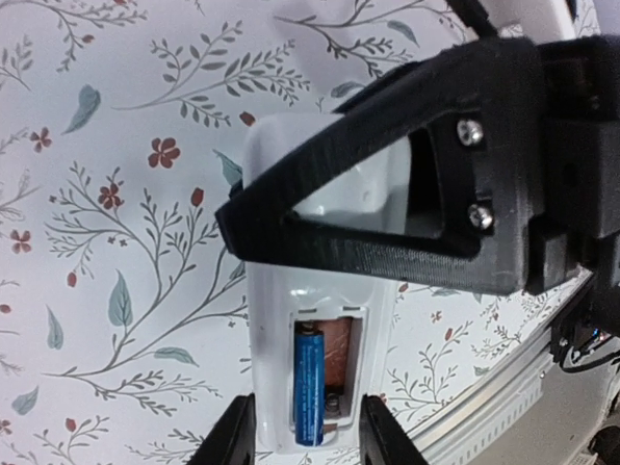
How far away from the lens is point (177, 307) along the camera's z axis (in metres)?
0.184

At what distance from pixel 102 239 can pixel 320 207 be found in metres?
0.132

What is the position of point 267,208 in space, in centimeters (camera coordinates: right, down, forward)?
(-1.0, -0.6, 8.5)

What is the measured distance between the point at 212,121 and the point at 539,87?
15.2 centimetres

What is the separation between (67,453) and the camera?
0.551ft

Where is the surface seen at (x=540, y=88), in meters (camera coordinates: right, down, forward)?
(0.054, -0.033, 0.067)

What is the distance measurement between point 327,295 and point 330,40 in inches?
6.26

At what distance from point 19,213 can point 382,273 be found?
0.592 ft

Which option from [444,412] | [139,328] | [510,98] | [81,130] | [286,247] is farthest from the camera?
[444,412]

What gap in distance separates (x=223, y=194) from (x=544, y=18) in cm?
16.3

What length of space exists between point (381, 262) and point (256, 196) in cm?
3.5

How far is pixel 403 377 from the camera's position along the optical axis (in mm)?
255

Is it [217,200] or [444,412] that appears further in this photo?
[444,412]

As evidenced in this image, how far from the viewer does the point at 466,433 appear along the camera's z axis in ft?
1.011

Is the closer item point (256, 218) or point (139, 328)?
point (256, 218)

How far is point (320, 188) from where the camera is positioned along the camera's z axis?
0.295 ft

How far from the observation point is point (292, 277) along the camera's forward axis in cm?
9.9

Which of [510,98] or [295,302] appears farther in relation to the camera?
[295,302]

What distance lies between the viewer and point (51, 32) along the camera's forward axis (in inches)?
5.20

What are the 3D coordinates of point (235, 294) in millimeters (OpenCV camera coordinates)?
(-42, 35, 195)

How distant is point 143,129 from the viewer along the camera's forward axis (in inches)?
6.38

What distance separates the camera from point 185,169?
17.4 centimetres

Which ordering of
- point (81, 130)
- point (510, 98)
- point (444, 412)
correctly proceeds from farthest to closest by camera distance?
1. point (444, 412)
2. point (81, 130)
3. point (510, 98)
